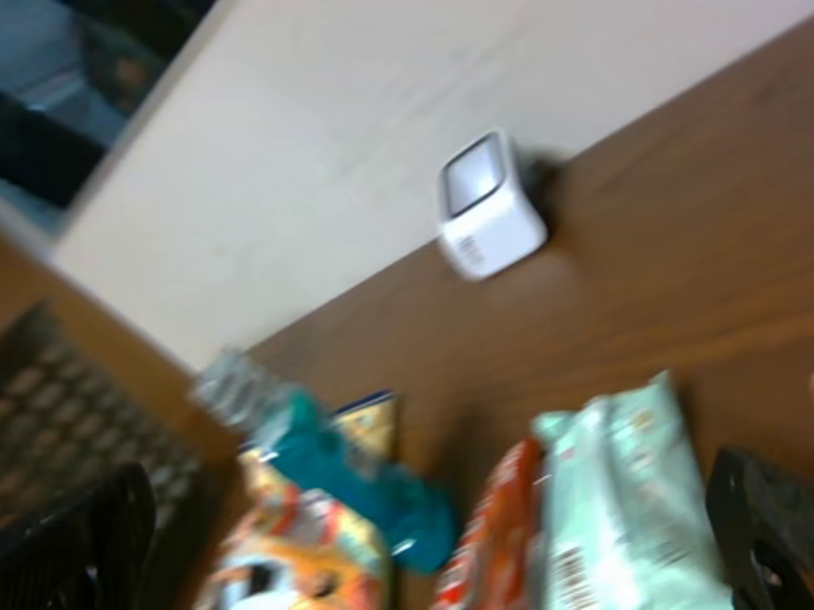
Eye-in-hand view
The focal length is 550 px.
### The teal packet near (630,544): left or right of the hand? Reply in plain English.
With the gripper as reference, the teal packet near (630,544) sits to the right.

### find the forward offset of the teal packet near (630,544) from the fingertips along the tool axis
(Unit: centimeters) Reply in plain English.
Along where the gripper points, the separation between its tips and the teal packet near (630,544) is 8.5 cm.

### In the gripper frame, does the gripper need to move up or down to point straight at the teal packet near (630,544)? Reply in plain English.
To aim directly at the teal packet near (630,544), the end effector must shift, in its own frame, down.

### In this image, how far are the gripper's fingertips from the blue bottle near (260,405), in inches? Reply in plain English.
The distance separating the blue bottle near (260,405) from the fingertips is 8.0 in.

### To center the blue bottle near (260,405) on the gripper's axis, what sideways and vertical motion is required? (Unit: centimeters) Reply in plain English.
In the end effector's frame, pointing the fingers straight at the blue bottle near (260,405) calls for a shift of 8.2 cm left and 9.3 cm down.

